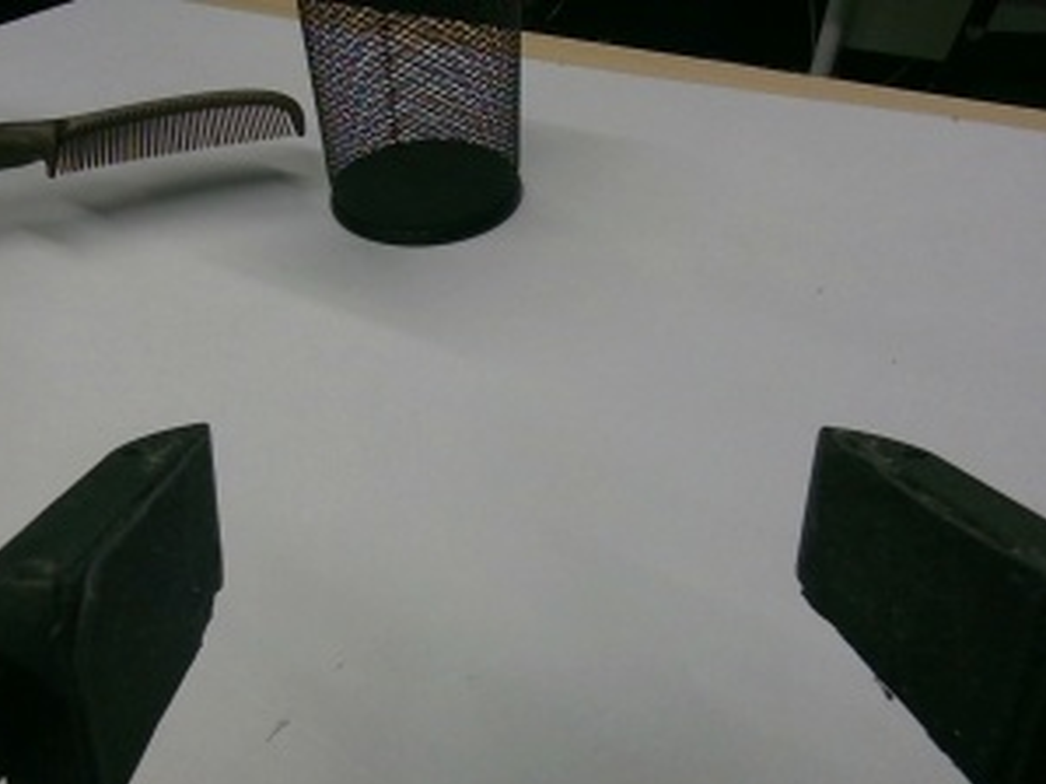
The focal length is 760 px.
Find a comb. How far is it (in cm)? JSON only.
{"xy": [176, 124], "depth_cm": 32.5}
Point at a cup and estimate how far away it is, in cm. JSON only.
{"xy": [407, 110], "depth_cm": 26.6}
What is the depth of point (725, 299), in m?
0.267
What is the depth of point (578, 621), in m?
0.181
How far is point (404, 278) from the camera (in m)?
0.288
